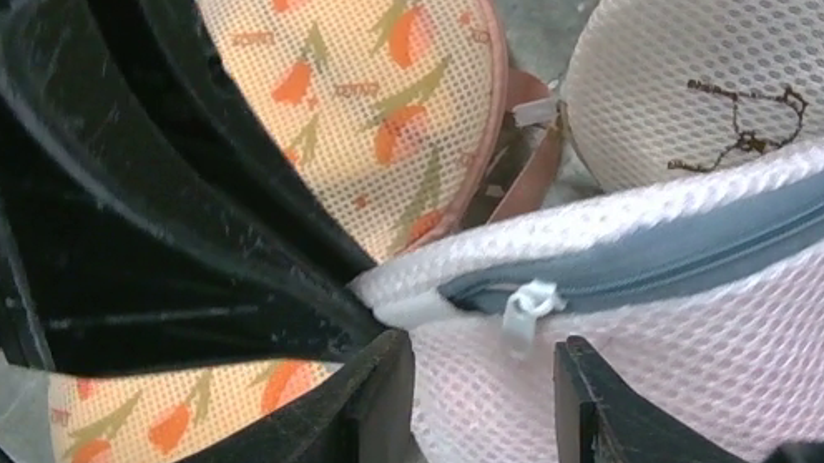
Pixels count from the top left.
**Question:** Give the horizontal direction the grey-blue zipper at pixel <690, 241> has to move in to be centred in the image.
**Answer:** left

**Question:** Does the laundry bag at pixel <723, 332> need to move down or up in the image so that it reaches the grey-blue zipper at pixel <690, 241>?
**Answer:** up

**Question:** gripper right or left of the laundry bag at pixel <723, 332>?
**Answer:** left

